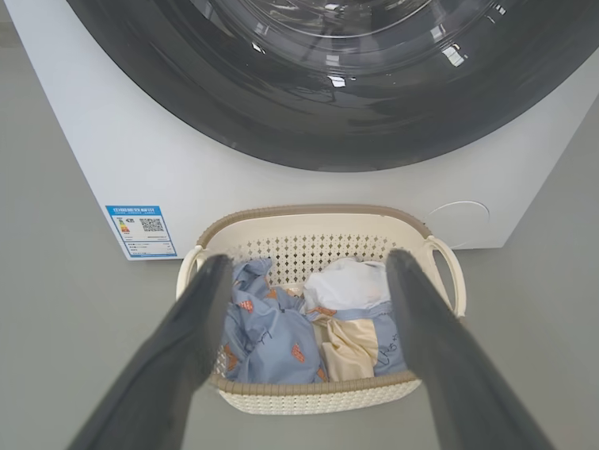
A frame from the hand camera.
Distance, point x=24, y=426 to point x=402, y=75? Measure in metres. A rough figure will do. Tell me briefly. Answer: Straight-line distance, point x=24, y=426 to point x=402, y=75: 0.55 m.
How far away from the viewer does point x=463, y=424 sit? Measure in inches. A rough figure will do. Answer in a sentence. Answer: The camera sees point x=463, y=424 at a depth of 3 in.
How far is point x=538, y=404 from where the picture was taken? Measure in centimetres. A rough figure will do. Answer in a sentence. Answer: Relative to the camera, point x=538, y=404 sits at a depth of 48 cm.
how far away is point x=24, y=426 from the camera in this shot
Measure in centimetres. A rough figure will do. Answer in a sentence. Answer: The camera sees point x=24, y=426 at a depth of 46 cm.
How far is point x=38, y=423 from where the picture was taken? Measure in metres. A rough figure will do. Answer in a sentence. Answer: Point x=38, y=423 lies at roughly 0.46 m from the camera.
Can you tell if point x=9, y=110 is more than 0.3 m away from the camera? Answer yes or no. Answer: Yes.
